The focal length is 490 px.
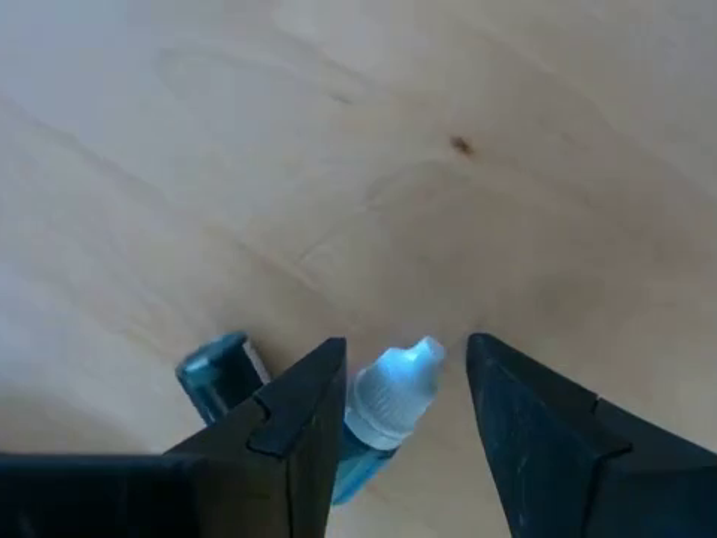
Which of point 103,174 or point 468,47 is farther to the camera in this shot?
point 103,174

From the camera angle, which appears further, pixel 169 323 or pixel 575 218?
pixel 169 323

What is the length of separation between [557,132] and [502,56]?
0.017 metres

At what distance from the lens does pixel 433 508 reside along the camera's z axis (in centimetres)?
12.8

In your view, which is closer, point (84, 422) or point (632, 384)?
point (632, 384)

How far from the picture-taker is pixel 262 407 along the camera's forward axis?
0.071 meters

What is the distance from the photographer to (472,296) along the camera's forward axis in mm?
104

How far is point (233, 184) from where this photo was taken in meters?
0.111

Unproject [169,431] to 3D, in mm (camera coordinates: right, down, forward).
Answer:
(-58, 50, 148)

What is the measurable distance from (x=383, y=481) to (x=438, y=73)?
0.334 feet

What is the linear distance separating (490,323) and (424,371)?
0.018 meters

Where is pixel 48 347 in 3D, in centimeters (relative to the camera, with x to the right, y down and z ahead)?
(-9.6, 2.4, 15.1)

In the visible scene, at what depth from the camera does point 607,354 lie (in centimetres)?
9.9

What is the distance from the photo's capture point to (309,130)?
101 mm

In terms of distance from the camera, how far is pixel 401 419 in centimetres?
10.6

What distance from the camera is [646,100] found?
0.082 m

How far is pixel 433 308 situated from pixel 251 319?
47mm

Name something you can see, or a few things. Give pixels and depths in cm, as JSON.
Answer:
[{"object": "small blue food coloring bottle", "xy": [389, 402], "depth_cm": 10.6}]
